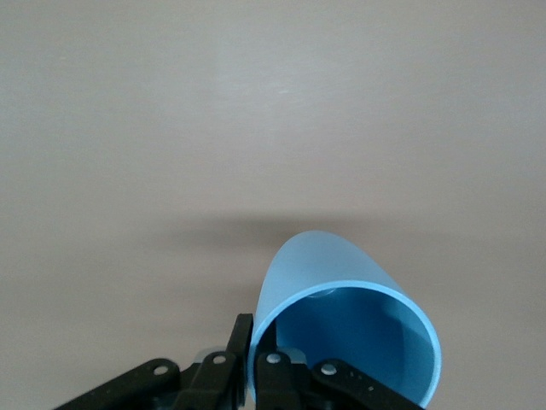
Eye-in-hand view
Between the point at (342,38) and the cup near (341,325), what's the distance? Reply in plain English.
0.227 meters

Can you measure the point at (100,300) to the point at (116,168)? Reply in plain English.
About 0.132 meters, straight-line.

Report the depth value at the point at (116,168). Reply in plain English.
It's about 0.299 meters away.

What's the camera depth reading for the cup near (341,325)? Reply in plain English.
About 0.212 meters from the camera.

